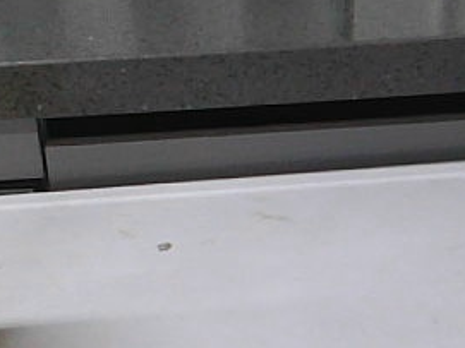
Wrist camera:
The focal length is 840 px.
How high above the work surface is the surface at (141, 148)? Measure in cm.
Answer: It's 2.3 cm up.
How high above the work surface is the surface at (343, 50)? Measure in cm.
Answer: It's 9.1 cm up.
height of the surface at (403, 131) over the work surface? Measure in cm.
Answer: Its height is 2.2 cm.
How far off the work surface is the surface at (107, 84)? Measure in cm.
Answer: It's 7.8 cm up.
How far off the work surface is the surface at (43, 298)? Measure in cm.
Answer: It's 0.0 cm up.
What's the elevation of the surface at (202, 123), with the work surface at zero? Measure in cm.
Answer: Its height is 3.4 cm.
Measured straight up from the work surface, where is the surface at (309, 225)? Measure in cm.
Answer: Its height is 0.0 cm.
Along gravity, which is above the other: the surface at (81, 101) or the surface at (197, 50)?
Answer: It's the surface at (197, 50).
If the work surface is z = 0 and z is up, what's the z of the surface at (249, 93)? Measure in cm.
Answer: Its height is 6.6 cm.
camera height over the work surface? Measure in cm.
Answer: It's 26.3 cm up.
